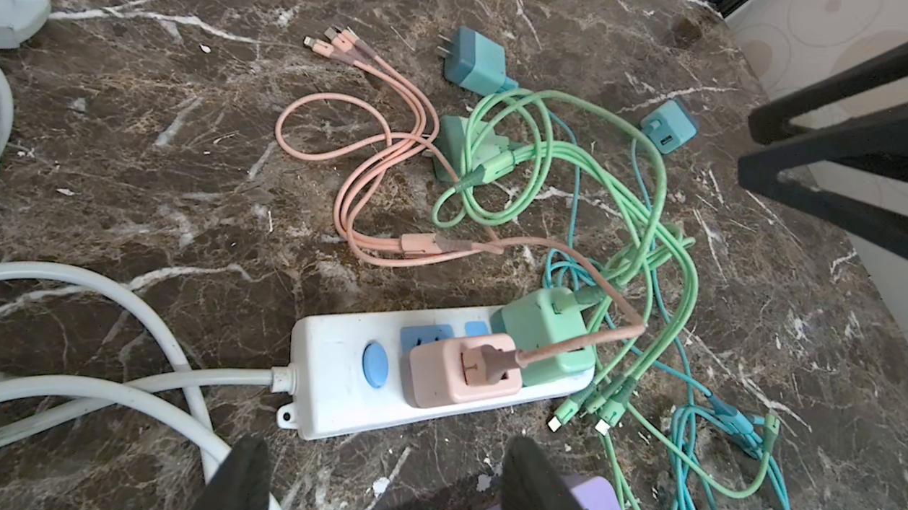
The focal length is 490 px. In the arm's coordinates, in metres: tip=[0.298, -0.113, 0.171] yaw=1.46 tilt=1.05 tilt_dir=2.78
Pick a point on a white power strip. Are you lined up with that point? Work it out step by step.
White power strip: pixel (339, 405)
Spot straight below the gripper: (232, 488)
Offset right in the picture ≈ 0.040 m
Offset up in the picture ≈ 0.032 m
Picture right, in the arm's axes = (cos(yaw), sin(yaw)) = (cos(1.46), sin(1.46)) = (0.111, 0.994)
Picture up, in the arm's axes = (-sin(yaw), cos(yaw)) = (-0.994, 0.111)
Move = offset right * picture right + offset up * picture up = 0.040 * (0.111, 0.994) + 0.032 * (-0.994, 0.111) = (-0.027, 0.043) m
Goal = tip + move = (0.298, -0.113) + (-0.027, 0.043) = (0.271, -0.070) m
Length of the move = sqrt((-0.027)^2 + 0.043^2) = 0.051 m
Lined up (within 0.02 m)? 0.051 >= 0.02, so no
